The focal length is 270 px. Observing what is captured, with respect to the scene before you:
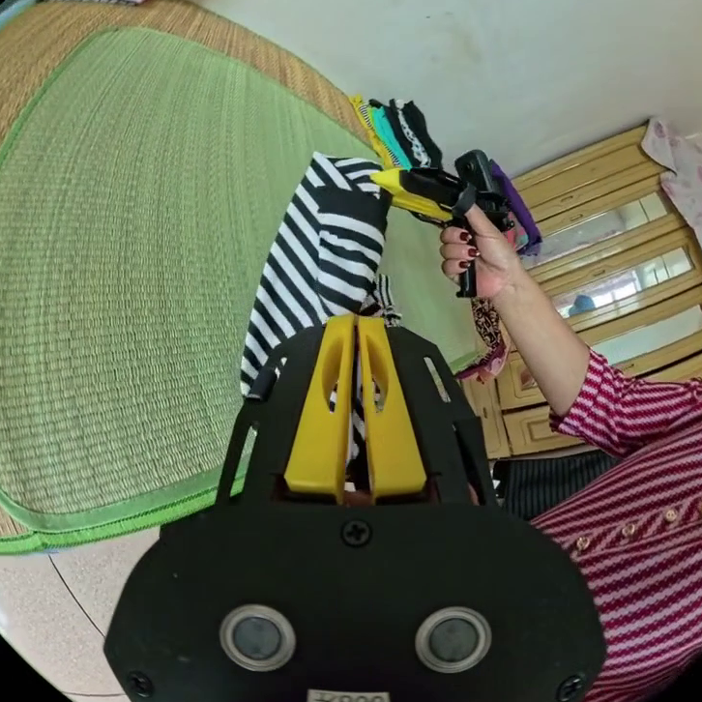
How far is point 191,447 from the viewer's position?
239 mm

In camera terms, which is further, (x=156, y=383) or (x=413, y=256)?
(x=413, y=256)

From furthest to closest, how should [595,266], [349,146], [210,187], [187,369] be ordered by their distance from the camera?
[595,266]
[349,146]
[210,187]
[187,369]

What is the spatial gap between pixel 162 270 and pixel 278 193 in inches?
10.97

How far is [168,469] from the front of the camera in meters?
0.214

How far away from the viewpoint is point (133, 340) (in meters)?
0.218

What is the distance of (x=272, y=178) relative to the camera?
42.7 centimetres

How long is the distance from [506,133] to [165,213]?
1.973 meters

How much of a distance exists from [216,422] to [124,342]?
0.413 ft

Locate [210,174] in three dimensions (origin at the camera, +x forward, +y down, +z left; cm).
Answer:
(32.5, -26.3, 21.7)

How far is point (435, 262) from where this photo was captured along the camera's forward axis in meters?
1.015

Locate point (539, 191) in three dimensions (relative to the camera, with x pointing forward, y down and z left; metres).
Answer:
(1.580, -1.219, -1.479)

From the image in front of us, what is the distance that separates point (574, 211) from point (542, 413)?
5.134 ft

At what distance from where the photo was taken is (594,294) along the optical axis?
148.1 cm

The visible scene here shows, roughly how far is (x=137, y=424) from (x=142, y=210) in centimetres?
24.2

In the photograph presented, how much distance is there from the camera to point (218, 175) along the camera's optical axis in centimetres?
33.6

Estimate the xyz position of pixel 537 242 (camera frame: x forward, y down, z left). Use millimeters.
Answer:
(1436, -693, -1225)

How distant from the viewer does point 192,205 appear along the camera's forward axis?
29.6 centimetres

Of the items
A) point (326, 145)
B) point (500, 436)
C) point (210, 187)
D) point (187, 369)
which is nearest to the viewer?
point (187, 369)

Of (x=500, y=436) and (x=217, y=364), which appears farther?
(x=500, y=436)

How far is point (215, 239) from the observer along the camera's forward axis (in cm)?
31.8

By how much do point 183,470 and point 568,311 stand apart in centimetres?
229.8

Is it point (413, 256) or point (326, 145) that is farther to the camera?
point (413, 256)
